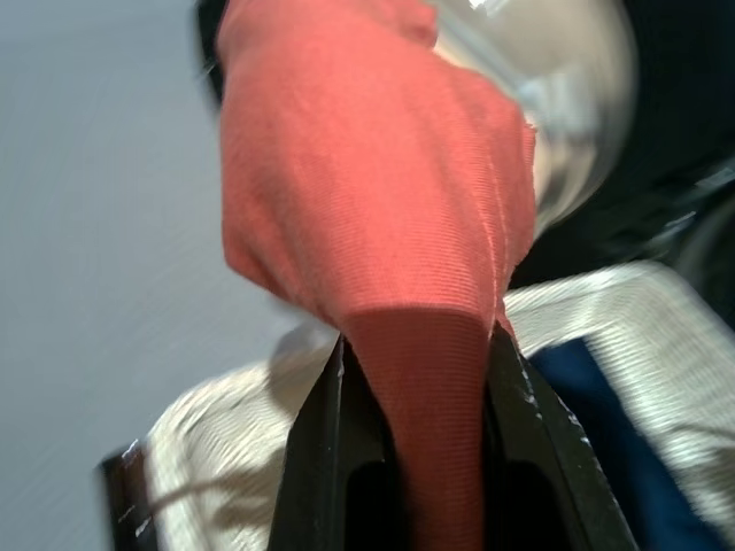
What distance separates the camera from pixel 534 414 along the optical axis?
0.073m

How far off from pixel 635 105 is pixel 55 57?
1.203 meters

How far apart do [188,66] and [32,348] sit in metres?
0.699

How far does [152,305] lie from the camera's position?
73.3cm

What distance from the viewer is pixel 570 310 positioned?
38.3cm

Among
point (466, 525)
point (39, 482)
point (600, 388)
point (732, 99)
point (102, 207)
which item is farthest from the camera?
point (102, 207)

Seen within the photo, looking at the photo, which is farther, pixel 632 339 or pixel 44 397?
pixel 44 397

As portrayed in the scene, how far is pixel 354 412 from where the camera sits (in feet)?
0.247

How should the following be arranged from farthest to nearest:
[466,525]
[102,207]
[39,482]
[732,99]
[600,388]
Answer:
[102,207]
[39,482]
[600,388]
[732,99]
[466,525]

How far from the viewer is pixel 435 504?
2.88 inches

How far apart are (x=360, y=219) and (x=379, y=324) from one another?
0.063 ft

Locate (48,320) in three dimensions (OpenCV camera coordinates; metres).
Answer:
(-0.498, 0.064, 0.708)

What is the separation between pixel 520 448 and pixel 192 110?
105.1 centimetres

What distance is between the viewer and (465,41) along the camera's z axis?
11.10 inches

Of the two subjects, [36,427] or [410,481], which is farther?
[36,427]

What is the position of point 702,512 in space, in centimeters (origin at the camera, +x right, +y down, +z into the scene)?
(25.2, 17.3, 33.2)

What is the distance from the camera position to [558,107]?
293 mm

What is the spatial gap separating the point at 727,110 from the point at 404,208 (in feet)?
0.990

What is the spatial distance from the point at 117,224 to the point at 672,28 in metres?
0.835

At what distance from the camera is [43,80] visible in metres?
0.972

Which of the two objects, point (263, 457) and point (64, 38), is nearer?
point (263, 457)

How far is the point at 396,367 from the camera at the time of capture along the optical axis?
76 mm

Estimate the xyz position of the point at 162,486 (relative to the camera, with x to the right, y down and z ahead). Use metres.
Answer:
(-0.108, 0.110, 0.240)
